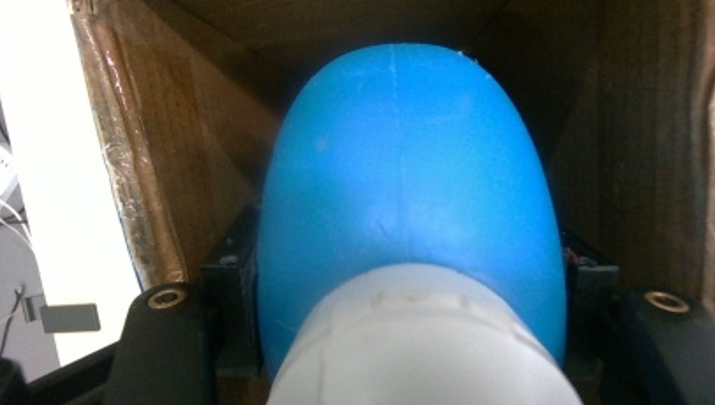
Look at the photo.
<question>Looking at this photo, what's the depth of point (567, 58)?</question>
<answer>10 centimeters</answer>
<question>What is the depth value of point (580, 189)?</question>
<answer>9 centimeters</answer>
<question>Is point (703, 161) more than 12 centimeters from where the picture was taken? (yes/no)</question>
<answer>no</answer>
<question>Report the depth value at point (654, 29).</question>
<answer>7 centimeters</answer>
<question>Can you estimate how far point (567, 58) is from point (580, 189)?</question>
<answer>3 centimeters</answer>
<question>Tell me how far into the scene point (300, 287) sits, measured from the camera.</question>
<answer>7 centimeters</answer>
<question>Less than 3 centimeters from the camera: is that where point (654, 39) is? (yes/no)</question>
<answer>no</answer>
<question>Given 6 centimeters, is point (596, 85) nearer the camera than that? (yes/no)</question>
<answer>no</answer>
